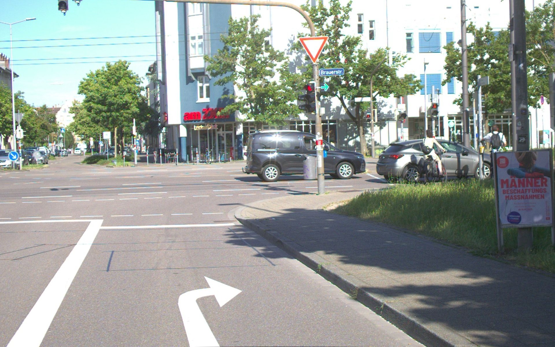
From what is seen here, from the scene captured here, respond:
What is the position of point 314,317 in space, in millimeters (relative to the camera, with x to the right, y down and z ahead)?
(347, 1322, 8921)

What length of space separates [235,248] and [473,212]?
3.64 metres

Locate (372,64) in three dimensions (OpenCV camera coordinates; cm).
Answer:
(678, -734, 6964)

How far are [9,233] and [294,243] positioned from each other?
22.4ft

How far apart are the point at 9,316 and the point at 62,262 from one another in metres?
4.47

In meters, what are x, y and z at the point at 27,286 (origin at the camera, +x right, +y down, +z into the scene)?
(-2.81, 1.32, 11.24)

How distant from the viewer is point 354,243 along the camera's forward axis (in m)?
14.0

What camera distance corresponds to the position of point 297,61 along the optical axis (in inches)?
2685

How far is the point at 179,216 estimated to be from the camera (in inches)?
883

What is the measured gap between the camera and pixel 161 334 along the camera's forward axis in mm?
8183

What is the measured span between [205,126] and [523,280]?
70.1 m

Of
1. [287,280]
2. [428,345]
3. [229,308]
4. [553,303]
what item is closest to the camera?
[428,345]

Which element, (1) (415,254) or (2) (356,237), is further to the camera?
(2) (356,237)

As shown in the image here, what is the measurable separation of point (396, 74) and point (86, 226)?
52005mm

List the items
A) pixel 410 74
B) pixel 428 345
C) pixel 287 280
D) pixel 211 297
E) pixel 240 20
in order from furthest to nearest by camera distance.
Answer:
pixel 410 74
pixel 240 20
pixel 287 280
pixel 211 297
pixel 428 345

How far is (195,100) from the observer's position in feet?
254

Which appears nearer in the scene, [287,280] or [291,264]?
[287,280]

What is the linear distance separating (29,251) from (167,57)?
65035 mm

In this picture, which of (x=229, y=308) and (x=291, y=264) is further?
(x=291, y=264)

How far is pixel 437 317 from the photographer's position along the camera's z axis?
8.18m

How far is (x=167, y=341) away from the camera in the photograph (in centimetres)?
810

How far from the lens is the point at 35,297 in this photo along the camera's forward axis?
34.2 feet

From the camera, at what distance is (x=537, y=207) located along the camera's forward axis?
11.6 meters
